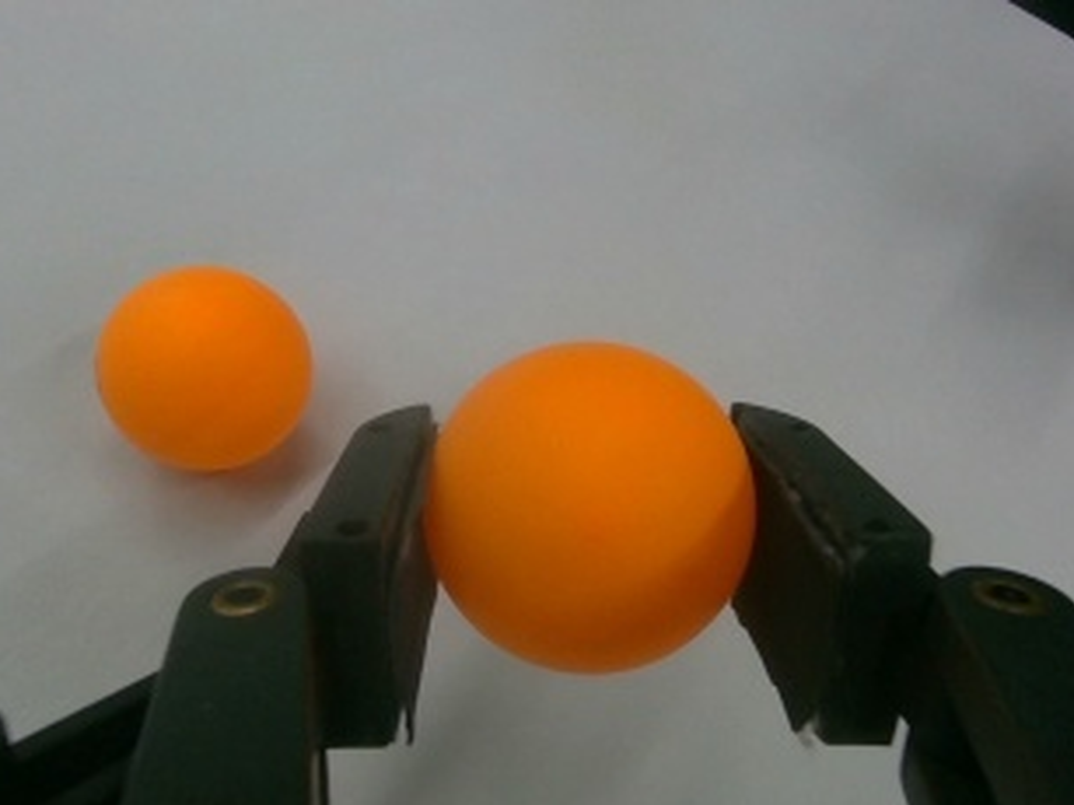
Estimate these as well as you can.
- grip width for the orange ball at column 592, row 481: 3.3 centimetres
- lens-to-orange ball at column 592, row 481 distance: 7.0 centimetres
